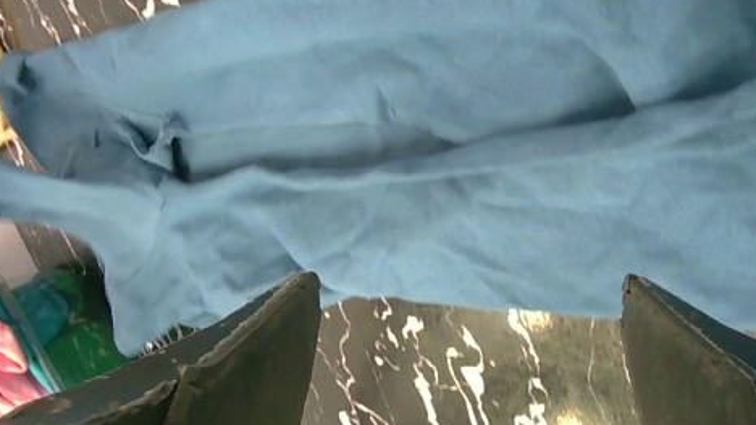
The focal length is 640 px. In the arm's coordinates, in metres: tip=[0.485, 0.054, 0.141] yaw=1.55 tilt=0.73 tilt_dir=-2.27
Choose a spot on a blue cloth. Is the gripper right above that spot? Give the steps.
Blue cloth: at (529, 92)
Going straight down, the gripper lands at: (629, 162)
Offset right in the picture ≈ -0.050 m
Offset up in the picture ≈ 0.014 m
Picture right, in the arm's axes = (cos(yaw), sin(yaw)) = (cos(1.55), sin(1.55)) = (0.021, 1.000)
Picture up, in the arm's axes = (-sin(yaw), cos(yaw)) = (-1.000, 0.021)
Move = offset right × picture right + offset up × picture up = -0.050 × (0.021, 1.000) + 0.014 × (-1.000, 0.021) = (-0.015, -0.050) m
Goal = tip + move = (0.485, 0.054) + (-0.015, -0.050) = (0.470, 0.004) m
Length of the move = √((-0.015)² + (-0.050)²) = 0.052 m
Lined up (within 0.02 m)? 0.052 ≥ 0.02, so no
